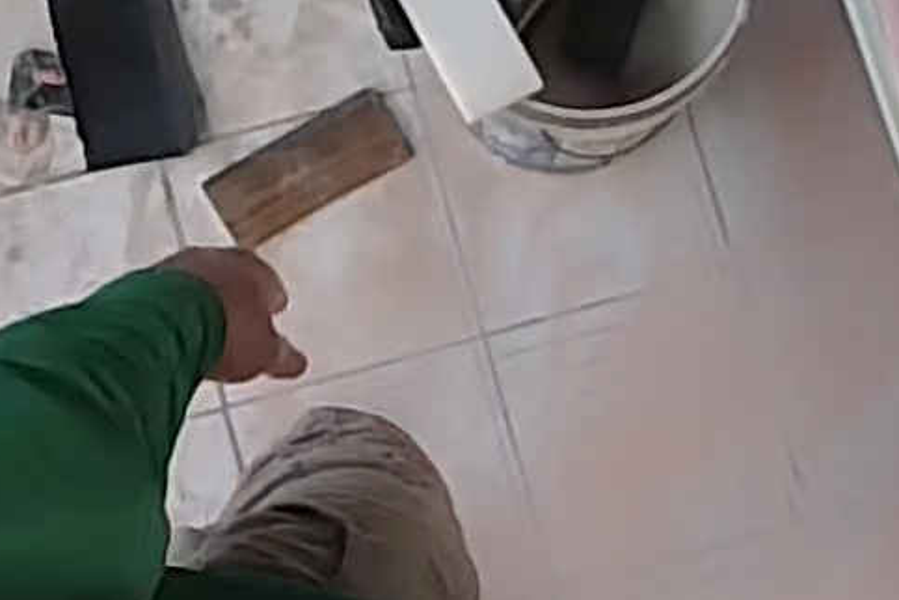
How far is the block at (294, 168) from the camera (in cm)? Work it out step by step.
Edge pixels: (218, 218), (397, 116)
Real size ~ 24.6 cm
Size in pixels = sqrt((397 - 218)**2 + (218 - 116)**2) = 206 px
Focal length ~ 1300 px
Depth = focal length * real size / size in pixels = 1300 * 24.6 / 206 = 155.2 cm
